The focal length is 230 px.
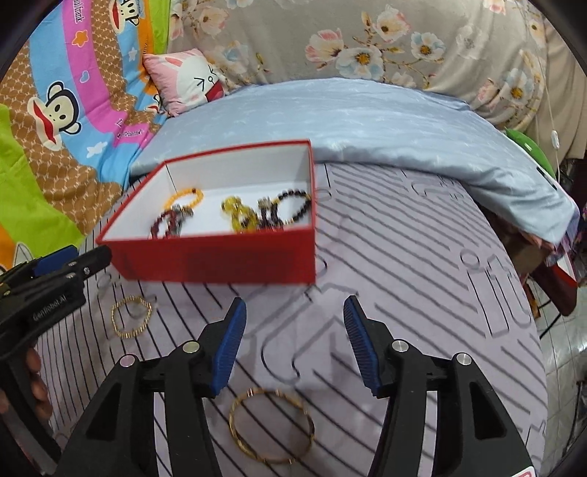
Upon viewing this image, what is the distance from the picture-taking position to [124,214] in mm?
217

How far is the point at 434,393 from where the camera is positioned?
11.8 centimetres

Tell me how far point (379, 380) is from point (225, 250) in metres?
0.139

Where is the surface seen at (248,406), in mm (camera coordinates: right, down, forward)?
(-32, 113, 131)

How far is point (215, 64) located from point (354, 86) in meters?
0.684

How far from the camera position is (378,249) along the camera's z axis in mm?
220

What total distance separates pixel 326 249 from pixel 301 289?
52mm

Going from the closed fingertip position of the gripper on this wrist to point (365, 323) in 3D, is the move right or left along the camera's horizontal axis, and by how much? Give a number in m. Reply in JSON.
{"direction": "right", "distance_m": 0.030}

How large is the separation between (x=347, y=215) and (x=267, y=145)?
142 mm

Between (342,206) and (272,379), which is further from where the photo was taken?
(342,206)

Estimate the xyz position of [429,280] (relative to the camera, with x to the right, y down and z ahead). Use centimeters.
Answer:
(12.7, 3.2, 18.6)

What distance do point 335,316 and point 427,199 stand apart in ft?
0.718

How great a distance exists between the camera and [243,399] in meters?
0.134

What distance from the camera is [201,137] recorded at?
0.432 m

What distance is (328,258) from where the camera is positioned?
0.218m

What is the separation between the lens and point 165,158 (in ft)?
1.253

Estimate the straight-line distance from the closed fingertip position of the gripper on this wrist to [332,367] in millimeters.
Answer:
60

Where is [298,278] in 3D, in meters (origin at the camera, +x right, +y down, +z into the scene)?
(0.004, 0.027, 0.192)

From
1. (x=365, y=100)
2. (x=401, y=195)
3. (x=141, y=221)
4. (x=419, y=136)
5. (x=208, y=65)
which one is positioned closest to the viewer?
(x=141, y=221)

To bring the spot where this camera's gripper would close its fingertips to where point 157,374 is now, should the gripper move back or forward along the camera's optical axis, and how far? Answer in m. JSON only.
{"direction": "back", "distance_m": 0.067}

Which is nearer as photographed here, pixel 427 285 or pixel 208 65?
pixel 427 285

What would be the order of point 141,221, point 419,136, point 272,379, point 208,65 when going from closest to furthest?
point 272,379 < point 141,221 < point 419,136 < point 208,65

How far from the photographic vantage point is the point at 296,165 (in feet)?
0.994

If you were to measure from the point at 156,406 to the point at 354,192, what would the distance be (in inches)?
12.79

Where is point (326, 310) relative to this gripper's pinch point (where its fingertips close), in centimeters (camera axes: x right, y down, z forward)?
(2.5, 1.6, 5.1)

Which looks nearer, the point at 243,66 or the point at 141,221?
the point at 141,221

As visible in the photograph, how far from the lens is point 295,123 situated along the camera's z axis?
0.433 metres
